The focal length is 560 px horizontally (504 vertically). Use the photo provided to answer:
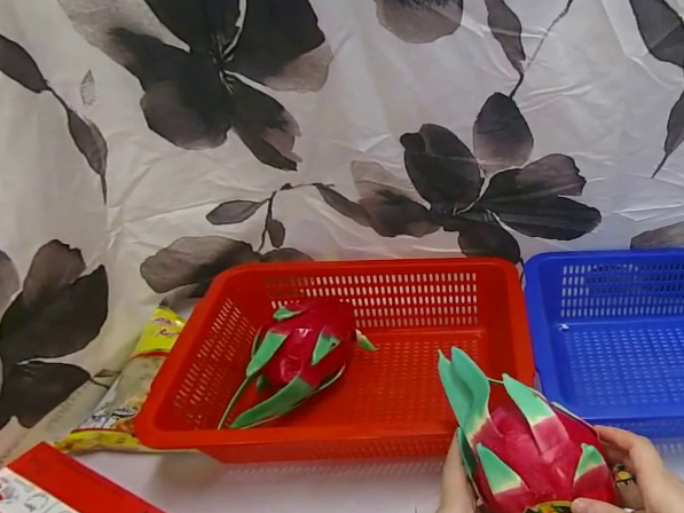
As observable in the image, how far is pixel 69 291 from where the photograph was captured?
647 millimetres

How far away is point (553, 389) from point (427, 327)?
0.240 metres

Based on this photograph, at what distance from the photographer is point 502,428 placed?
365 millimetres

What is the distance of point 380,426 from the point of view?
0.591m

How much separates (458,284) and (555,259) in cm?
12.5

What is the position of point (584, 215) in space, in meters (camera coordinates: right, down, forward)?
(0.271, -0.056, 0.597)

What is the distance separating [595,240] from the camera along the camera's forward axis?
62.1 cm

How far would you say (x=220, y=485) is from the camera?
0.591 metres

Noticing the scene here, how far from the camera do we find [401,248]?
29.00 inches

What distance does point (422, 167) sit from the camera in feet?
2.109

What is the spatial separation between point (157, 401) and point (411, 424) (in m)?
0.237

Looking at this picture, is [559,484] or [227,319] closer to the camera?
[559,484]

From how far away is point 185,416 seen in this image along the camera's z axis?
22.83 inches

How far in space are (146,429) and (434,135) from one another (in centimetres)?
41.4

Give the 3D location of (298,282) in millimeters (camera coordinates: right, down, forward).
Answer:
(-51, 36, 739)

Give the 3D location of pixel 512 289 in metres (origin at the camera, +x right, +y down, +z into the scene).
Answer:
(0.185, 0.040, 0.594)

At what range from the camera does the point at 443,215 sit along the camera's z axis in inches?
26.71

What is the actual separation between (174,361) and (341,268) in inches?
8.65

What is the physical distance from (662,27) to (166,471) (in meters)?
0.667
